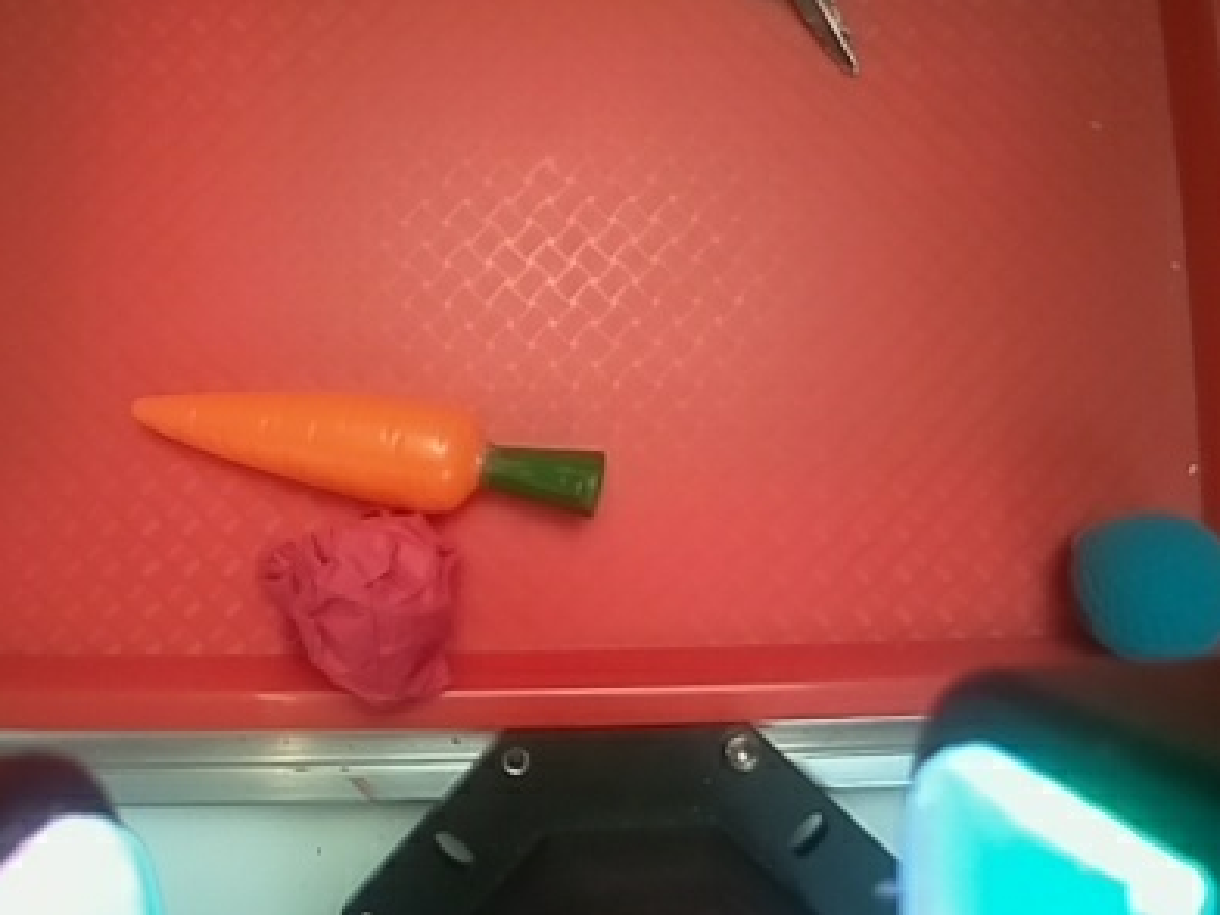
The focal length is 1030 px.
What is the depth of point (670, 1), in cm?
29.5
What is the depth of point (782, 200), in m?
0.293
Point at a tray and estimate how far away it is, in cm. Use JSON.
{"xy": [533, 73], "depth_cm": 29.3}
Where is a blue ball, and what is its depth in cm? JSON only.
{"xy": [1149, 580], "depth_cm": 26.1}
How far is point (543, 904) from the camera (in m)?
0.233
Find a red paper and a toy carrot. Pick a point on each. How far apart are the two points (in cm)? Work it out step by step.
Red paper: pixel (359, 599), depth ~ 24.5 cm
Toy carrot: pixel (359, 449), depth ~ 26.4 cm
Offset across the image ~ 3.6 cm
Depth offset = 26.4 - 24.5 = 1.9 cm
Distance = sqrt(offset across the image**2 + depth offset**2) = sqrt(3.6**2 + 1.9**2) = 4.1 cm
